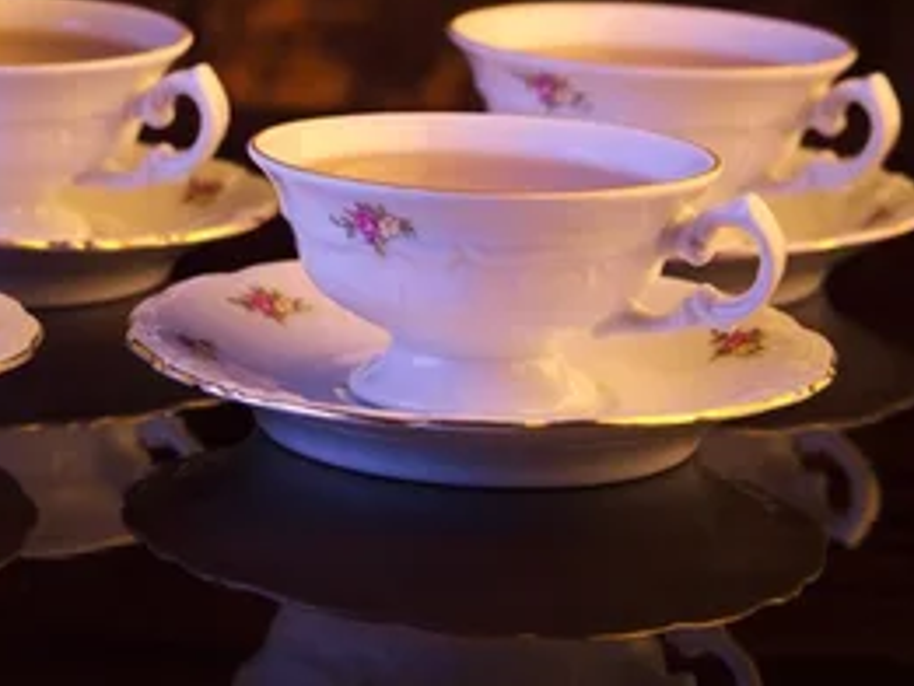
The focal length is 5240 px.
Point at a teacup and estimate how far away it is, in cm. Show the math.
Location: (502, 246)
Opposite edges: (292, 225), (782, 260)
Span in the image = √((782 − 292)² + (260 − 225)²) = 491 px
Real span ≈ 11.0 cm
Depth = focal length × real span / span in the image = 5240 × 11.0 / 491 = 117.4 cm
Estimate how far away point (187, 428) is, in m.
1.231
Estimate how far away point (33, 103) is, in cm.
132.2
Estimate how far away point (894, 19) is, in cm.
165.5
